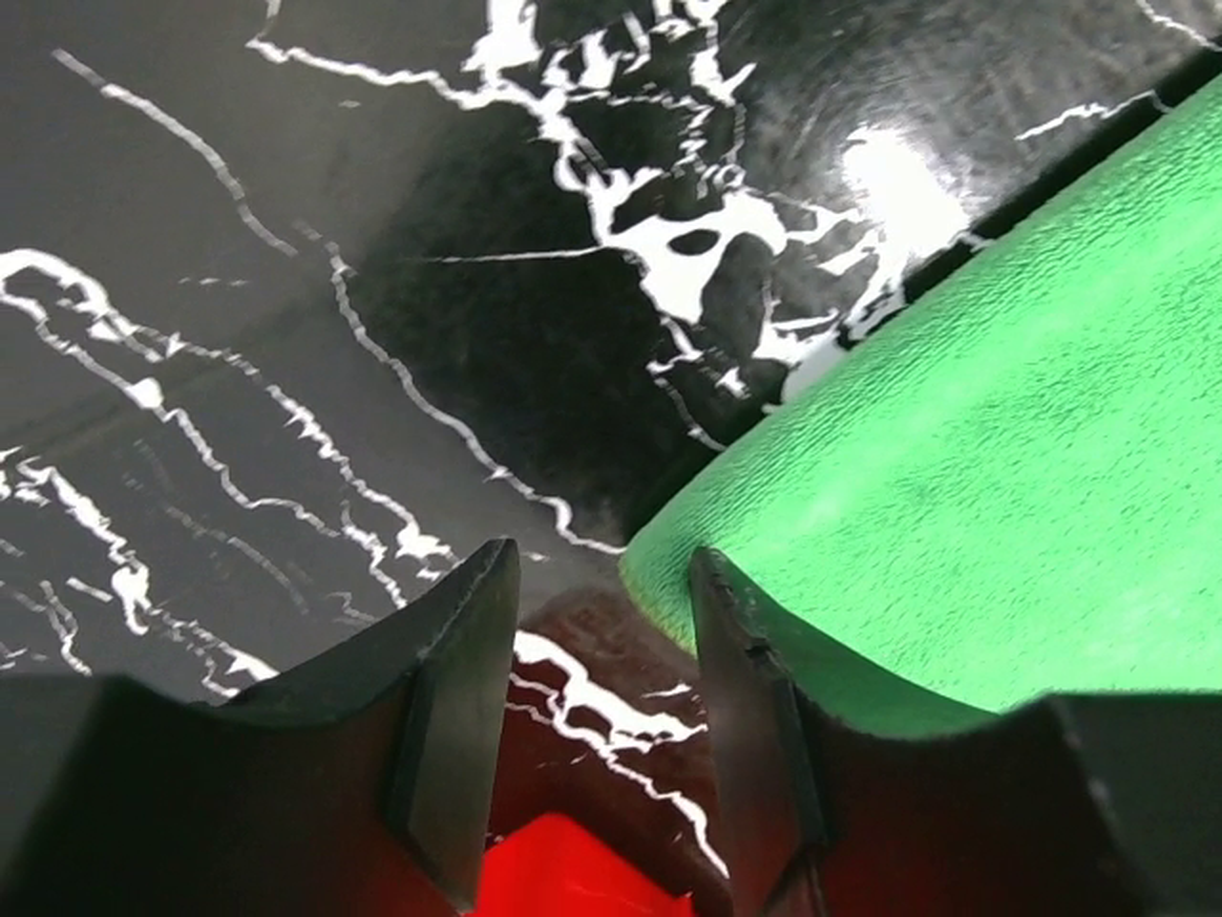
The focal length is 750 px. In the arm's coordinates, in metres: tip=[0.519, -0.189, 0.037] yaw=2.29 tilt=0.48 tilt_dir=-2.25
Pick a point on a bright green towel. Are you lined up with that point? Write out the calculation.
Bright green towel: at (986, 505)
Spot straight below the gripper: (613, 516)
Offset right in the image ~ 0.076 m
Offset up in the image ~ 0.012 m
Image right, in the arm's axes = (cos(yaw), sin(yaw)) = (cos(2.29), sin(2.29)) = (-0.659, 0.752)
Image up, in the arm's axes = (-sin(yaw), cos(yaw)) = (-0.752, -0.659)
Move = offset right * image right + offset up * image up = 0.076 * (-0.659, 0.752) + 0.012 * (-0.752, -0.659) = (-0.059, 0.049) m
Target = tip + move = (0.519, -0.189) + (-0.059, 0.049) = (0.460, -0.140) m
Distance to move = sqrt((-0.059)**2 + 0.049**2) = 0.077 m
Lined up (within 0.02 m)? 0.077 >= 0.02, so no
